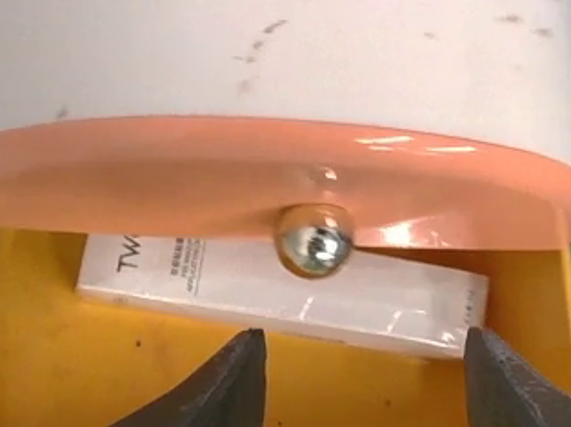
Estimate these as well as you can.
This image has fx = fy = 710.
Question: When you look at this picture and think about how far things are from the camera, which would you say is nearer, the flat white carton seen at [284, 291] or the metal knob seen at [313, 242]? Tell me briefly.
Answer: I'd say the metal knob.

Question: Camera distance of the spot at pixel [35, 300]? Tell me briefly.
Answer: The spot at pixel [35, 300] sits about 27.1 cm away.

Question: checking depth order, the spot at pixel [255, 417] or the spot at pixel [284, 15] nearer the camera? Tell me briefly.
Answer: Pretty sure it's the spot at pixel [255, 417].

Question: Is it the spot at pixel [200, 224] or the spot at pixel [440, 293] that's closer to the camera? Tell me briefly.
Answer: The spot at pixel [200, 224].

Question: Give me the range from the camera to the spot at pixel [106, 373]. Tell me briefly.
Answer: The depth is 27.3 cm.

